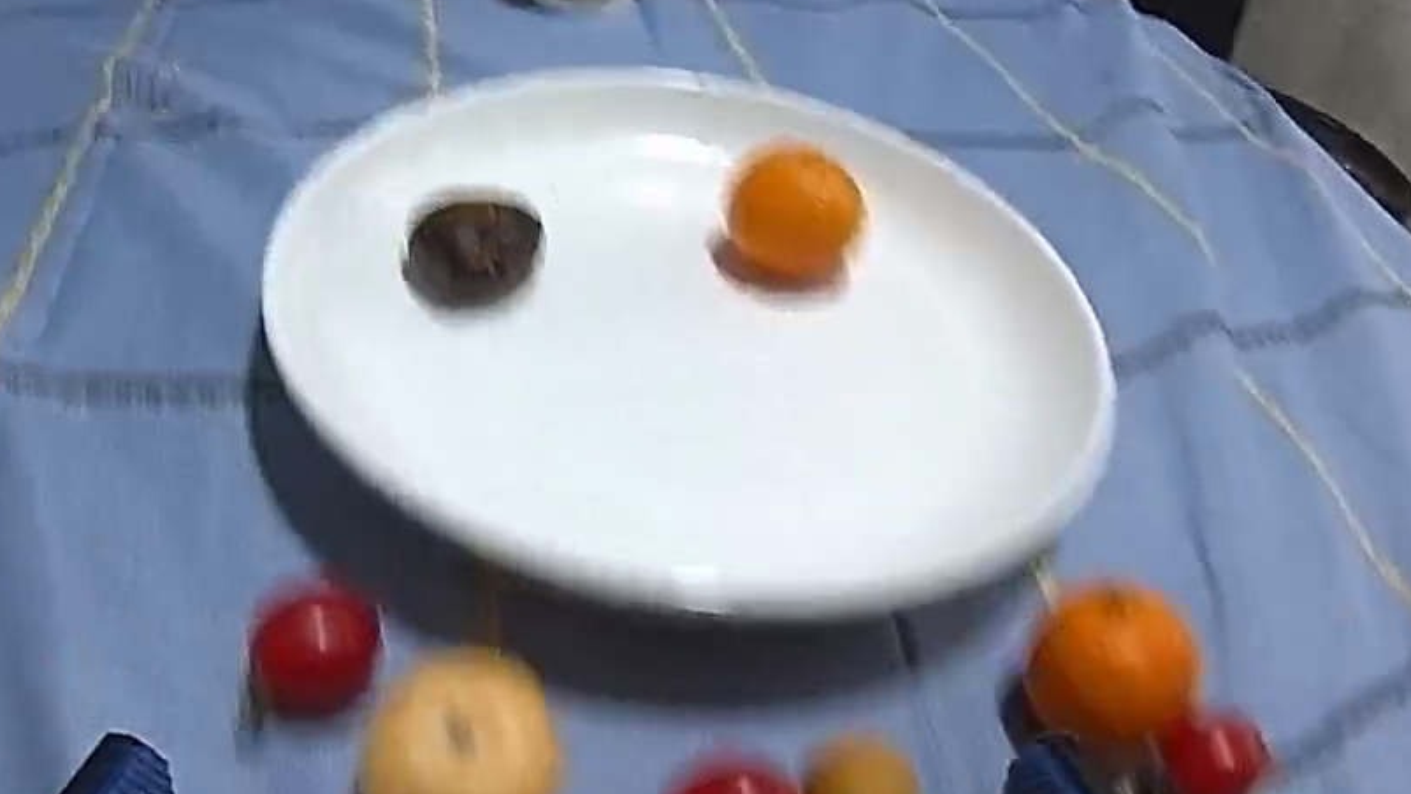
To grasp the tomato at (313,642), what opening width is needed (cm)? 2.9 cm
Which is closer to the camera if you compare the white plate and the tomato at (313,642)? the tomato
